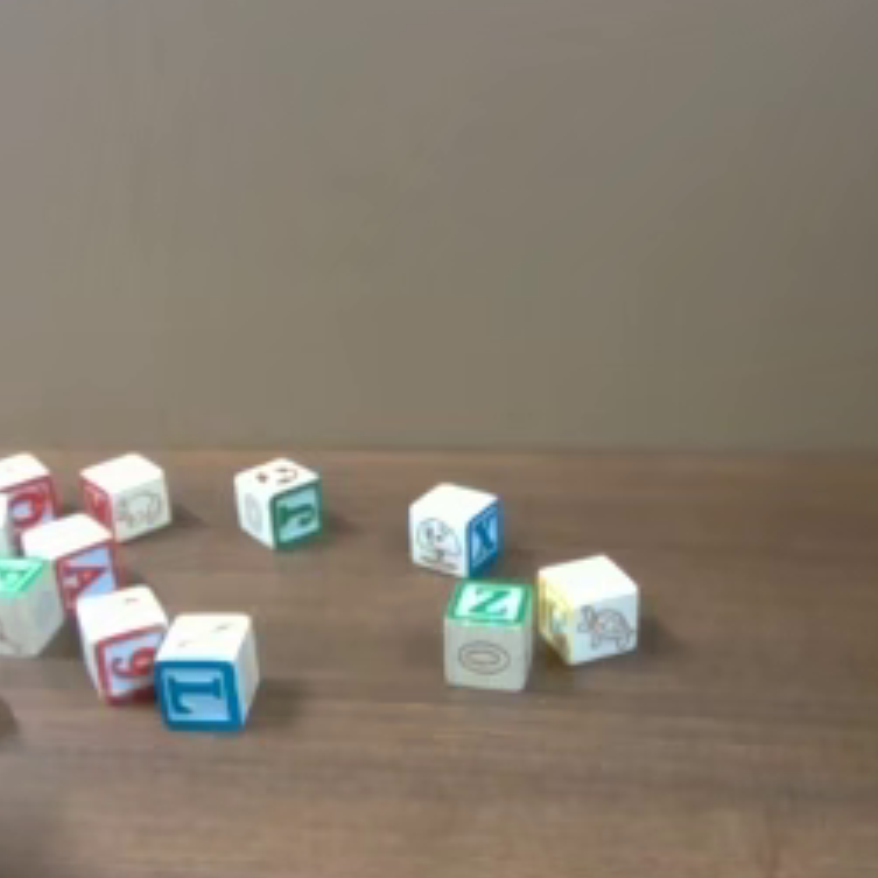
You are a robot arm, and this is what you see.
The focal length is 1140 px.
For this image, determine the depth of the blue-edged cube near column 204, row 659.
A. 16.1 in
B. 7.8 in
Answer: A.
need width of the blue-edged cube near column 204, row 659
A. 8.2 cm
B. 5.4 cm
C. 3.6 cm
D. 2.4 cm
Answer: C.
